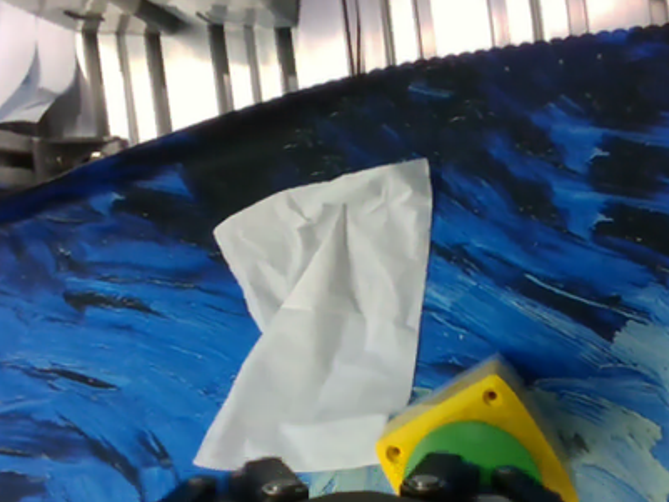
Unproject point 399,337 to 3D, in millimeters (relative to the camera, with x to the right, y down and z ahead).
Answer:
(35, 47, 403)

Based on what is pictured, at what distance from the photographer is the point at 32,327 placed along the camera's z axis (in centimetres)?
46.1

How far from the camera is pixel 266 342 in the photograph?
0.421 meters

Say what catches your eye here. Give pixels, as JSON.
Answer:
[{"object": "green button", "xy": [476, 454]}]

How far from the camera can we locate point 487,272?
39.1cm

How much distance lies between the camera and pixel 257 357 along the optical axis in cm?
42.3

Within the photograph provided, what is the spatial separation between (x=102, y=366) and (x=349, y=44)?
234 mm

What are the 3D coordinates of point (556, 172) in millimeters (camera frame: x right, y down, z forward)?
(113, -40, 381)

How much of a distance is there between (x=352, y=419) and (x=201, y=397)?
9.0 cm

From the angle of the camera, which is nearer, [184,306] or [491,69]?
[491,69]

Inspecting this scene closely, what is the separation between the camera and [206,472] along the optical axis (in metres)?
0.431

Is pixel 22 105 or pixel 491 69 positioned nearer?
pixel 491 69

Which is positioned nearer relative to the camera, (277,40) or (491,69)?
(491,69)

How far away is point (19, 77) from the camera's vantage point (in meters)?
0.457

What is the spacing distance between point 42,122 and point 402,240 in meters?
0.226

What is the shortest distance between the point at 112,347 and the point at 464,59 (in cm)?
25.9

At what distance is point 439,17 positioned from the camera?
1.309 feet

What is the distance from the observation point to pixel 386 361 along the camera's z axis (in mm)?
405
